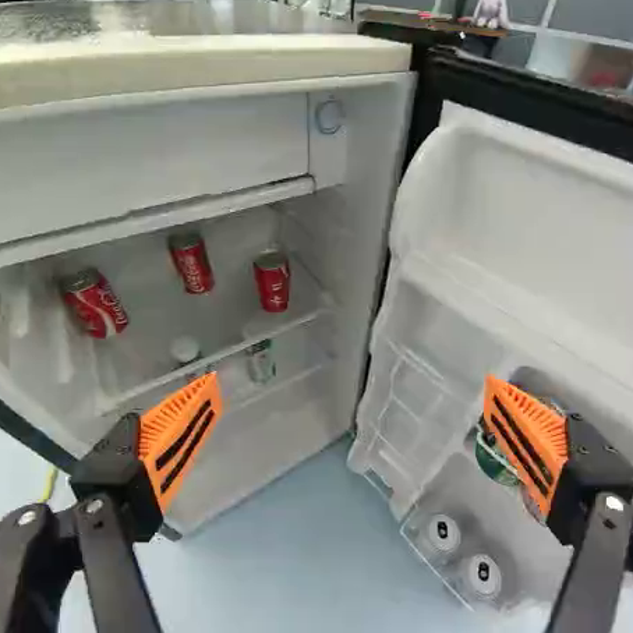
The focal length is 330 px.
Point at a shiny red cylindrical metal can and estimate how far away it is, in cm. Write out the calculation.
Pixel: (272, 264)
Edge pixels: (271, 251), (271, 311)
Span in the image = 311 - 251 = 60 px
Physical span ≈ 10.5 cm
Depth = focal length · physical span / span in the image = 330 · 10.5 / 60 = 57.8 cm
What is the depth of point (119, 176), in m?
0.300
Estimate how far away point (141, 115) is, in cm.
27.6
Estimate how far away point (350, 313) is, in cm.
60.1
